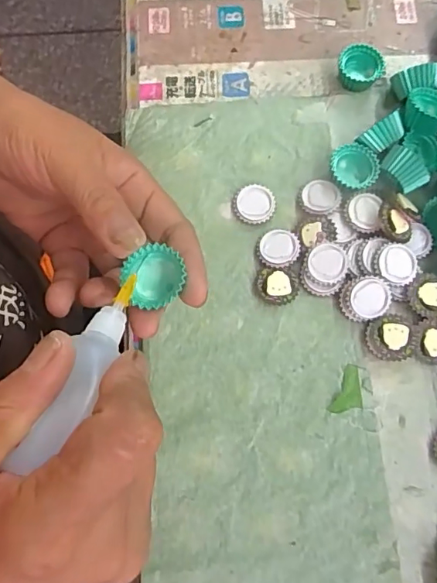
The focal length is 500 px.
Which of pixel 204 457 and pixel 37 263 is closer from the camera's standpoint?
pixel 204 457

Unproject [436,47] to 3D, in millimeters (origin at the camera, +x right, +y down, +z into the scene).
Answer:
(164, -183, 371)

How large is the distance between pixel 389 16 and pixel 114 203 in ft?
0.916

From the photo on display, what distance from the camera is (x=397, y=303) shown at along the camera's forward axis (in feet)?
1.061

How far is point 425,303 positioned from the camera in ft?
1.034

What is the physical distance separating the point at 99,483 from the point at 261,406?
6.48 inches

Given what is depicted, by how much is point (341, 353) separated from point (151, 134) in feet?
0.653

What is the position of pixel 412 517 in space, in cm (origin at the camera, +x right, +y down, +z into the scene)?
(11.3, 13.2, 29.6)

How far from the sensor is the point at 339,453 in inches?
12.00

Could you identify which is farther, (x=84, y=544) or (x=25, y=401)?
(x=25, y=401)

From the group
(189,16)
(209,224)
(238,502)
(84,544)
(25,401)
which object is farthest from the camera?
(189,16)

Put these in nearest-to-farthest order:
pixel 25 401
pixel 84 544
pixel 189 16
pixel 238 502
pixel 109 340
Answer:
pixel 84 544, pixel 25 401, pixel 109 340, pixel 238 502, pixel 189 16

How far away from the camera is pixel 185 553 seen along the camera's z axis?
0.290 m

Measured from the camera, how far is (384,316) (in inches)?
12.38

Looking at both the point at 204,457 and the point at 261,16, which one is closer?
the point at 204,457

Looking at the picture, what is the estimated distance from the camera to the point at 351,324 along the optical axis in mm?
323

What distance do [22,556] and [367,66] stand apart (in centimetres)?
36.1

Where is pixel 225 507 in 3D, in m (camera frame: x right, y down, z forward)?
(0.004, 0.126, 0.297)

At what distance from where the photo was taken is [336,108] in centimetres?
35.9

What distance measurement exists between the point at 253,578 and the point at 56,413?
17.0cm

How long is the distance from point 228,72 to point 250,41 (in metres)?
0.032

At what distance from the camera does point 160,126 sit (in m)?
0.353

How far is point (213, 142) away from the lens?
0.352 m
